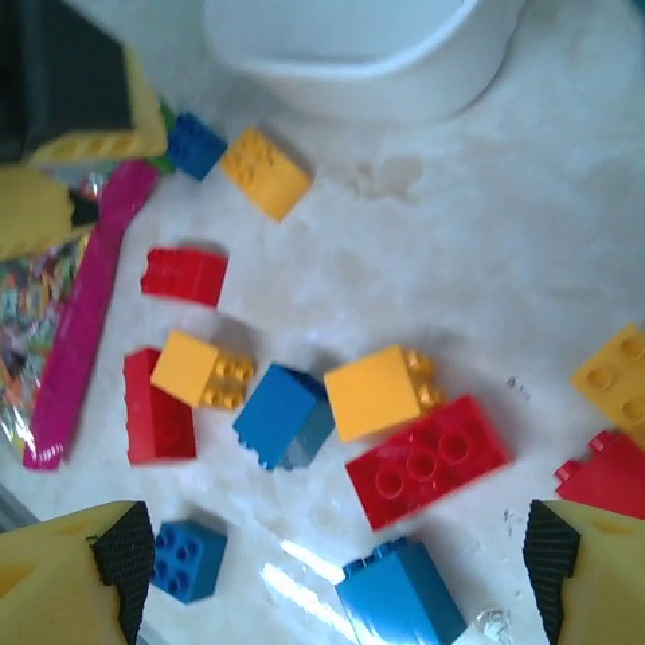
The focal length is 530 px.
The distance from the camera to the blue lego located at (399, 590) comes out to 20.2 cm.
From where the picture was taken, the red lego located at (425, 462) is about 21.9 cm away.
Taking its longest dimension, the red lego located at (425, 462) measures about 6.4 cm.
